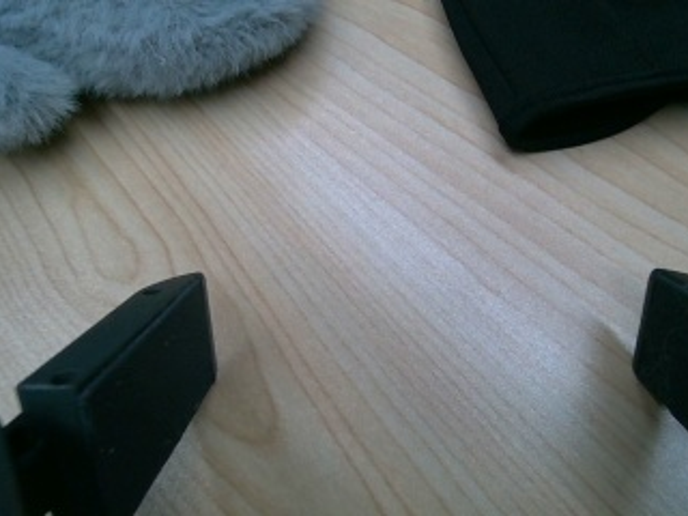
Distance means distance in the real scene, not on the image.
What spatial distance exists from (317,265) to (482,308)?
3.9 centimetres

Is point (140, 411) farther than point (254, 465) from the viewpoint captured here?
No

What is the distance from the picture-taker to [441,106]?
13.1cm

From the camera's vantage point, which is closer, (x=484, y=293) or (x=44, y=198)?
(x=484, y=293)

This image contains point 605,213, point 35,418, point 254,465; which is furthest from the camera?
point 605,213

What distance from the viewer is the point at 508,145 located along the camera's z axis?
0.123 meters

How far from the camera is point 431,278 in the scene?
4.20 inches

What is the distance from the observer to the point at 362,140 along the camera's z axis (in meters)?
0.127

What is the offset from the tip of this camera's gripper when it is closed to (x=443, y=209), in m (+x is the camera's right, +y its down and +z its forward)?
(0.007, -0.021, 0.004)

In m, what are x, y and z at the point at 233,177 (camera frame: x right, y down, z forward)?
(-0.028, -0.021, 0.124)

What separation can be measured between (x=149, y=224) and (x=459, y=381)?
0.271 ft

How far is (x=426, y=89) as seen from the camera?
0.134m

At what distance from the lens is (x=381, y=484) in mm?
88

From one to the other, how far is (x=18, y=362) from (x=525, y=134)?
0.424 feet

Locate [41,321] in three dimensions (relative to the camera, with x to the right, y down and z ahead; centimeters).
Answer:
(-6.7, 1.4, 10.9)

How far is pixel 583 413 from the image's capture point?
9.0cm

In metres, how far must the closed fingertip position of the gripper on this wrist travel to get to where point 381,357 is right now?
0.020

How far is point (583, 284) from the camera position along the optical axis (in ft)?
0.339

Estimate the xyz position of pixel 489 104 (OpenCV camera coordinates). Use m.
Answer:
(0.039, -0.041, 0.123)

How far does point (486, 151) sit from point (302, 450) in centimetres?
8.7

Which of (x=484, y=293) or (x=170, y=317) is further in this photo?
(x=484, y=293)

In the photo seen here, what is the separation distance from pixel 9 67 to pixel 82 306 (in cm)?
6.1

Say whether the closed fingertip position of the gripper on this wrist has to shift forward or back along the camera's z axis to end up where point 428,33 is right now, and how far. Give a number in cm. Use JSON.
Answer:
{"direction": "forward", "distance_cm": 3.4}

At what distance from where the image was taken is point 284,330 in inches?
4.08

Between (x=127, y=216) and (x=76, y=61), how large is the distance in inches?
1.71

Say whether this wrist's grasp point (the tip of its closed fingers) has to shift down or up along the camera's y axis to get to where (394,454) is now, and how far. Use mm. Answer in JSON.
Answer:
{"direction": "down", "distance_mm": 30}

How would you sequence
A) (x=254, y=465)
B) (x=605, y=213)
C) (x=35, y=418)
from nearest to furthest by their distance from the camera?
(x=35, y=418), (x=254, y=465), (x=605, y=213)
